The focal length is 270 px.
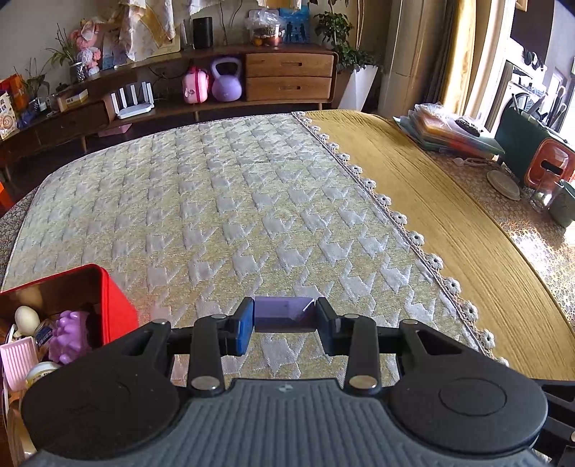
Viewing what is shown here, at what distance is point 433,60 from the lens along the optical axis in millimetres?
1192

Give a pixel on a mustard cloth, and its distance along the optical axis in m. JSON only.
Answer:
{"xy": [449, 216], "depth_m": 0.316}

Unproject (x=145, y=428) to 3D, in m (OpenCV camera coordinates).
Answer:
(-0.030, 0.040, 0.041)

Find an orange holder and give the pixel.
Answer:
(546, 165)

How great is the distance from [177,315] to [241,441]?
0.629 feet

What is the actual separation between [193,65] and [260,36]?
0.42 meters

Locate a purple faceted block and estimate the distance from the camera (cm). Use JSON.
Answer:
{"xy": [284, 316], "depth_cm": 12.8}

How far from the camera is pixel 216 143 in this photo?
0.41 m

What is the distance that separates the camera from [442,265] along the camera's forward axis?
25.8 cm

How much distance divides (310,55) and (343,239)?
1410 millimetres

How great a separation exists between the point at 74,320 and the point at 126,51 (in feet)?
5.66

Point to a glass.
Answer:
(543, 196)

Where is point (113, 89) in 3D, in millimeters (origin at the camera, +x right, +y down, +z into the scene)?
(-1044, -917, 1203)

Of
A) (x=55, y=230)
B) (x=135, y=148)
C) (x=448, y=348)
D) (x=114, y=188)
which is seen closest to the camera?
(x=448, y=348)

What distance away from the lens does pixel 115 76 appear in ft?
3.79

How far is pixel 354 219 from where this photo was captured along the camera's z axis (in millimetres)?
300

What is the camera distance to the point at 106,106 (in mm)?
1170

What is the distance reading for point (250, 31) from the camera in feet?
4.02

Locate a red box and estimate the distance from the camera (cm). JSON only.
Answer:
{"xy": [108, 298], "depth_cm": 15.6}

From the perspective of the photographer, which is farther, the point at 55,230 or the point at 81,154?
the point at 81,154

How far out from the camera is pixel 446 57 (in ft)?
3.51

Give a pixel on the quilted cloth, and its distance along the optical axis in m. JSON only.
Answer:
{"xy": [252, 216], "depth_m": 0.298}

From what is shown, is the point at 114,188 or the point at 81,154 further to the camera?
the point at 81,154
